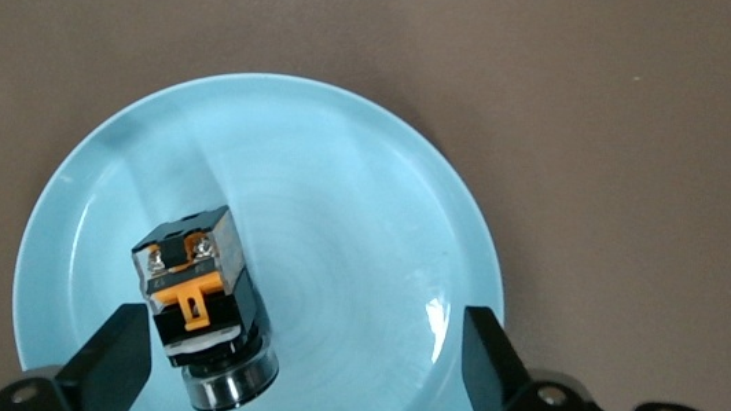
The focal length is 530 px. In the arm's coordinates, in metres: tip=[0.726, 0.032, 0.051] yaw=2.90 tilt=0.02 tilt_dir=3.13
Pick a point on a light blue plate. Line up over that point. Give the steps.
Light blue plate: at (367, 238)
Where the gripper would land: (311, 274)
Gap right in the picture ≈ 0.023 m
Gap up in the picture ≈ 0.015 m
Picture right, in the arm's axes = (cos(yaw), sin(yaw)) = (cos(2.90), sin(2.90)) = (-0.971, 0.239)
Picture up, in the arm's axes = (-sin(yaw), cos(yaw)) = (-0.239, -0.971)
Move = gap right * picture right + gap up * picture up = 0.023 * (-0.971, 0.239) + 0.015 * (-0.239, -0.971) = (-0.026, -0.009) m
Target = tip + move = (0.726, 0.032) + (-0.026, -0.009) = (0.700, 0.023) m
Distance to move = sqrt((-0.026)^2 + (-0.009)^2) = 0.028 m
Lined up before moving (within 0.02 m)? 0.028 >= 0.02, so no
